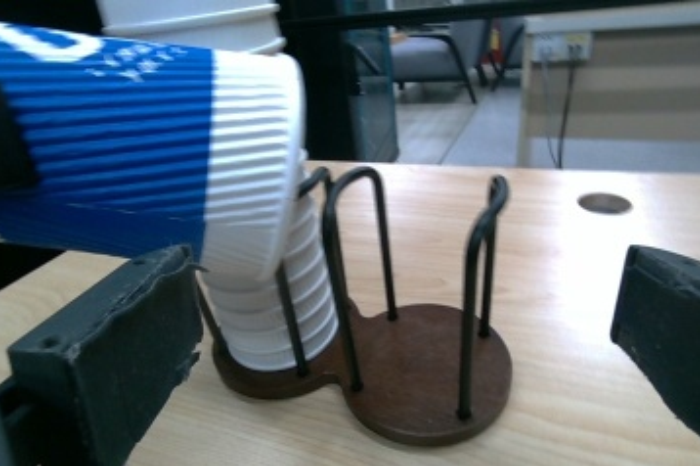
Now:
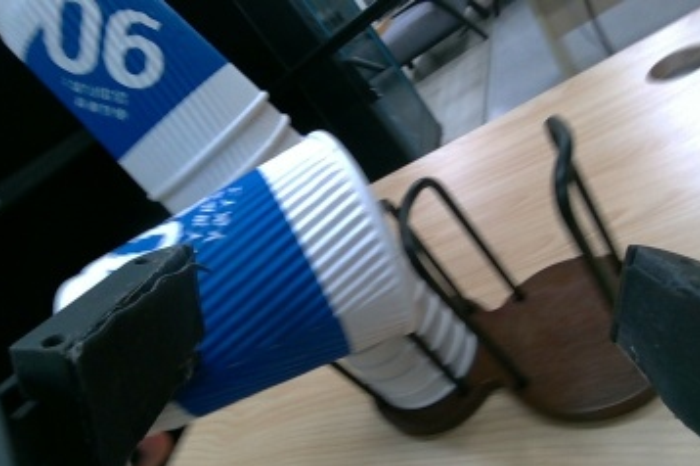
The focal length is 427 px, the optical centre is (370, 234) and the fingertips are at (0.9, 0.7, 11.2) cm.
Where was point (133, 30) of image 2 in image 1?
out of view
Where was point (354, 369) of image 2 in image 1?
[212, 304]
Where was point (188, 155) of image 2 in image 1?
[170, 14]
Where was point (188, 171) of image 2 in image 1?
[160, 26]
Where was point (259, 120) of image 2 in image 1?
[255, 24]
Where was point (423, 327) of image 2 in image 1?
[301, 296]
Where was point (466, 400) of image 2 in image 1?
[301, 381]
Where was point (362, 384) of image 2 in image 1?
[213, 324]
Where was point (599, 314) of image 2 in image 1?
[448, 360]
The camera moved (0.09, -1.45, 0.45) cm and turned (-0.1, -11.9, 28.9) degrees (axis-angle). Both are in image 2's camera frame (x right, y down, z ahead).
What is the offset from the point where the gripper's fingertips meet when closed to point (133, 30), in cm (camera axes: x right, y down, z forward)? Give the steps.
Same point in image 1: out of view, so can't triangulate
Depth by eye ≈ 17.0 cm
Right of the camera = (x - centre x) * depth / focal length = (133 - 370) * 17.0 / 427 = -9.4 cm
Down from the camera = (y - centre y) * depth / focal length = (30 - 234) * 17.0 / 427 = -8.1 cm
Offset = (right, down, depth) - fingertips = (-9.4, -8.1, 17.0) - (0.9, 0.7, 11.2) = (-10.3, -8.8, 5.8) cm
If I closed now, would that point be between the fingertips? no
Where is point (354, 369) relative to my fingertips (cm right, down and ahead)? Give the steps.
Same point in image 1: (212, 304)
Lens distortion: small
Without the rotation = (212, 304) rotated by (0.1, 11.9, -28.9) degrees = (353, 344)
Disparity in y = 344 - 369 = -25 px
Pixels from centre = 344 - 234 = 110 px
Depth = (focal length * move down - pixels from centre * move ahead) / disparity = (427 * (-1.45) - 110 * 0.45) / (-25) = (-619.15 - 49.5) / (-25) = -668.65 / (-25) = 26.7 cm
Right of the camera = (x - centre x) * depth / focal length = (354 - 370) * 26.7 / 427 = -1.0 cm
Down from the camera = (y - centre y) * depth / focal length = (369 - 234) * 26.7 / 427 = 8.4 cm
Offset = (right, down, depth) - fingertips = (-1.0, 8.4, 26.7) - (0.9, 0.7, 11.2) = (-1.9, 7.7, 15.5) cm
If I closed now, would that point be between the fingertips? no
